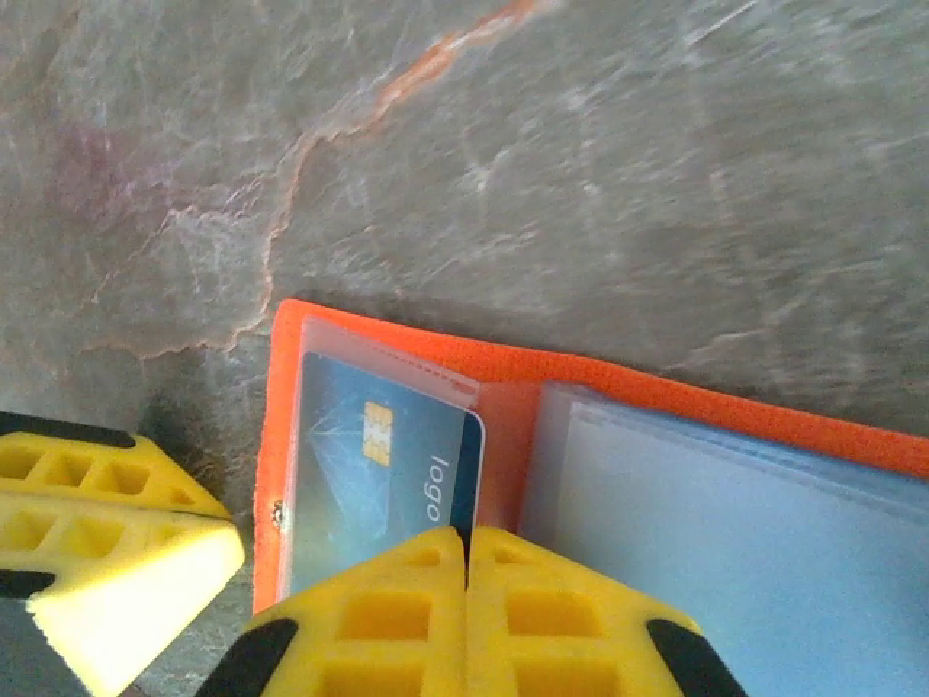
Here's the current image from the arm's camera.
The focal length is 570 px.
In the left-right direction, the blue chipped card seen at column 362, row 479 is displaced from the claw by 2.2 centimeters to the left.
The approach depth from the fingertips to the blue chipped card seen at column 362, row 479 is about 2.1 centimeters.
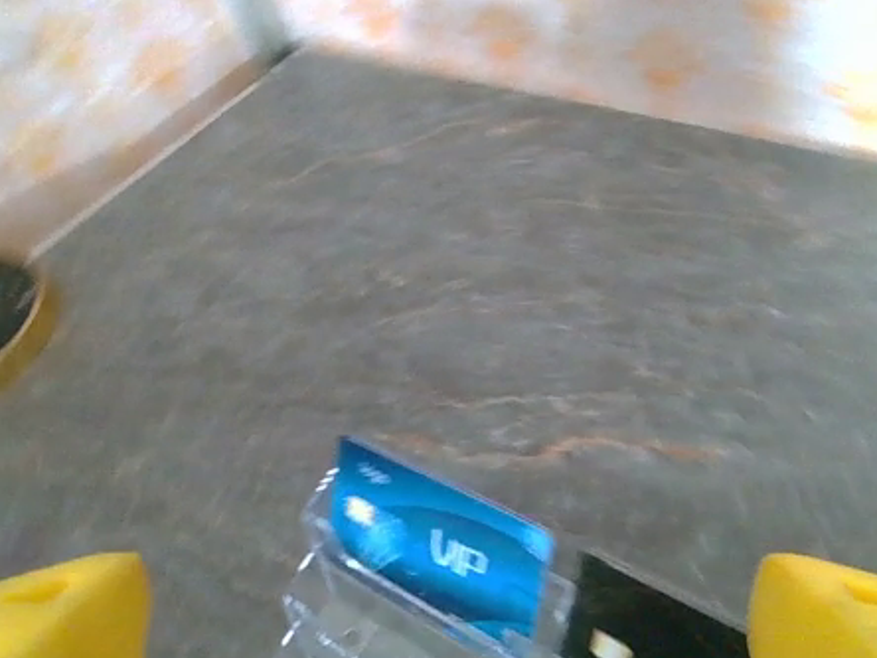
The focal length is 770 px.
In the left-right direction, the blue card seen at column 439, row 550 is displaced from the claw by 0.4 centimeters to the left.
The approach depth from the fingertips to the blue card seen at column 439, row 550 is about 13.3 centimeters.
